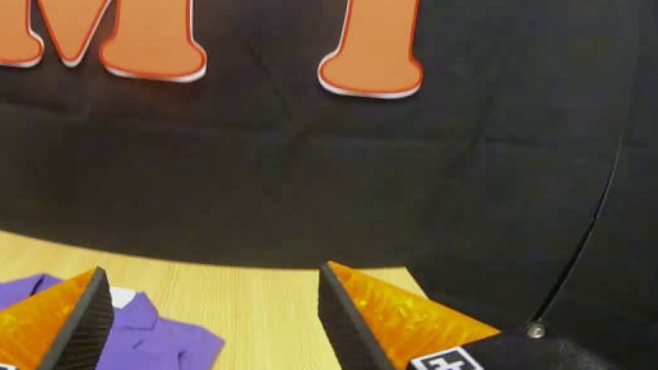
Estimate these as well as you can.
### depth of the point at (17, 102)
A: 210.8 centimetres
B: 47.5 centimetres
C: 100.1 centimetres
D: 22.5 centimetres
B

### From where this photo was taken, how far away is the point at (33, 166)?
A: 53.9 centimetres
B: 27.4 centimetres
A

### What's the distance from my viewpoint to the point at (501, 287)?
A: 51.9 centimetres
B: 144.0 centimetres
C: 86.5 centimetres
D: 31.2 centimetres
C

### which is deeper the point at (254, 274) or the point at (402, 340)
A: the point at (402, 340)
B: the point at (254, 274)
B

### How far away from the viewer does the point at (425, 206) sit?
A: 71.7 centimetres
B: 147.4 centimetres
A

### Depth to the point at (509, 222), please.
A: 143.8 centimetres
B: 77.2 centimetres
B

